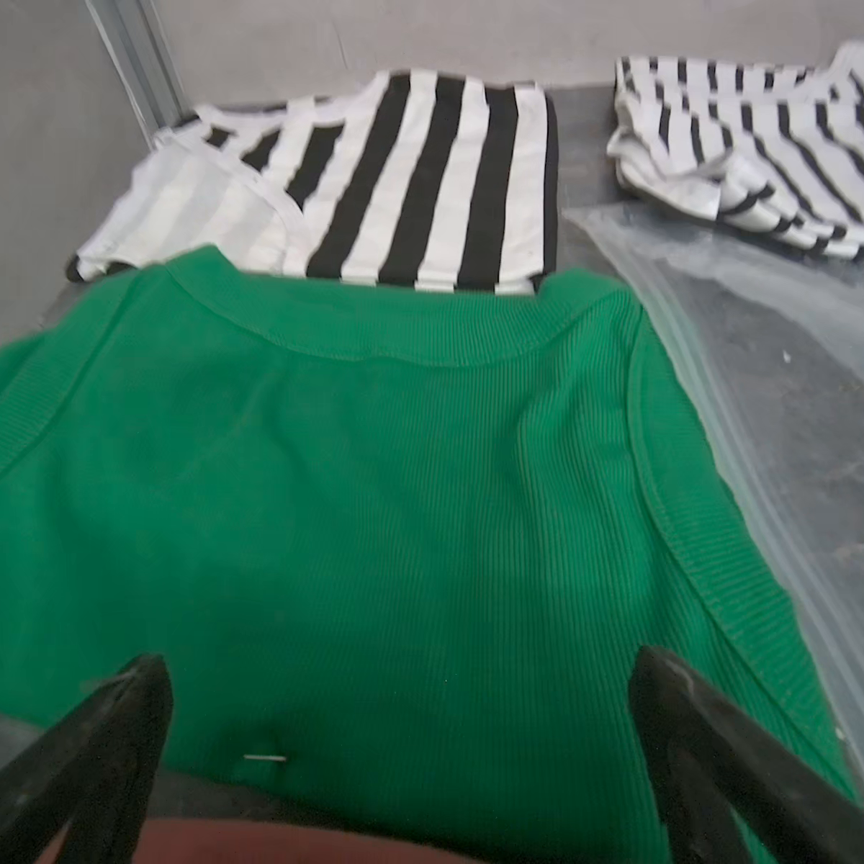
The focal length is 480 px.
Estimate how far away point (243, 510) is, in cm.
16.7
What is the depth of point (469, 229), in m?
0.252
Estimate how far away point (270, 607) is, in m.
0.148
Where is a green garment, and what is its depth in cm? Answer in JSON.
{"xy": [389, 502], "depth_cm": 16.1}
